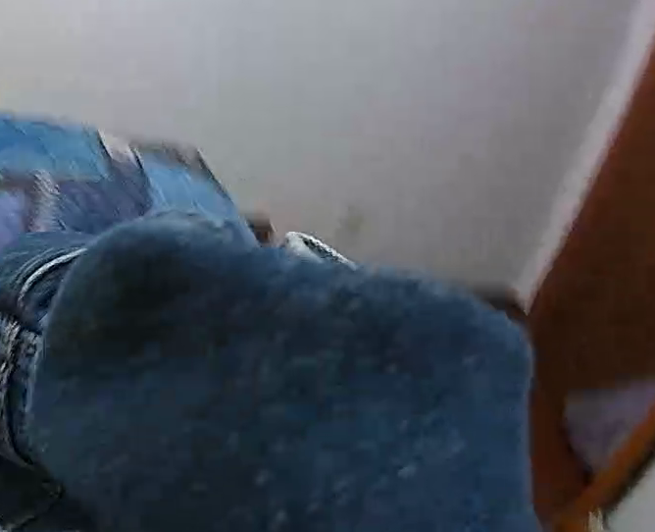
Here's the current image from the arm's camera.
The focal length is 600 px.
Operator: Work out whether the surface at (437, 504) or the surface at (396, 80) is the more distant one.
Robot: surface at (396, 80)
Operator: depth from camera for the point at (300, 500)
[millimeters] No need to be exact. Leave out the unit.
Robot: 60
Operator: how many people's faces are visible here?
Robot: None
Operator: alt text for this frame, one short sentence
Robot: Blurry close-up of dark blue fabric in front of a pale wall, with a reddish-brown surface on the right.
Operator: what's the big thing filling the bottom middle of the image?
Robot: It's a piece of dark blue, slightly fuzzy fabric with small pale specks.
